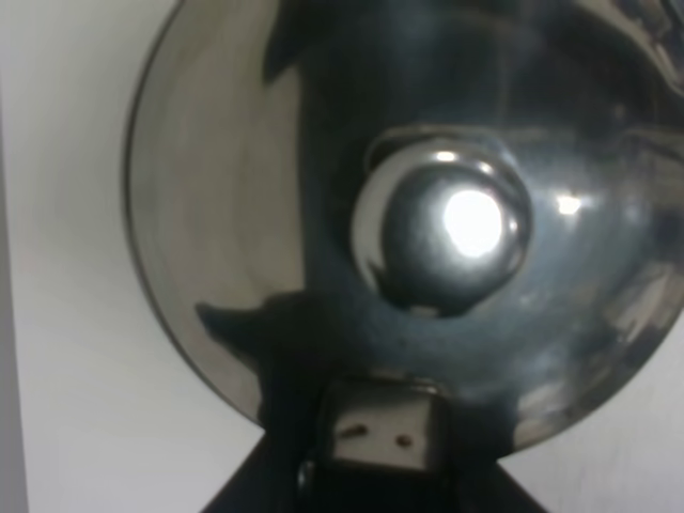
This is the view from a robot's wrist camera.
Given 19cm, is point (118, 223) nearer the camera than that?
Nope.

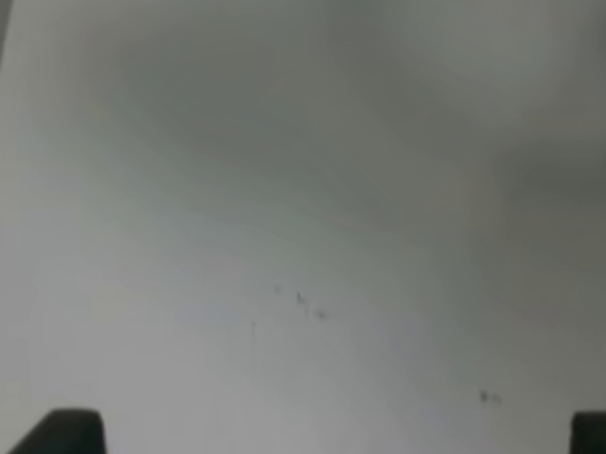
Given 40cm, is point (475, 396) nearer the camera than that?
Yep.

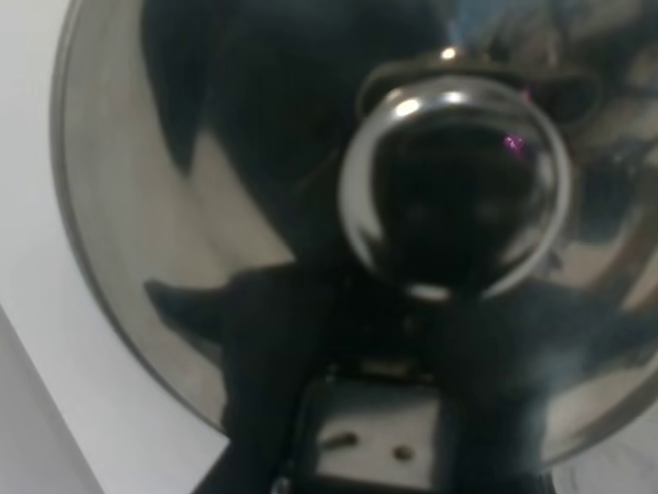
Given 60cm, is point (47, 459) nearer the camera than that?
Yep.

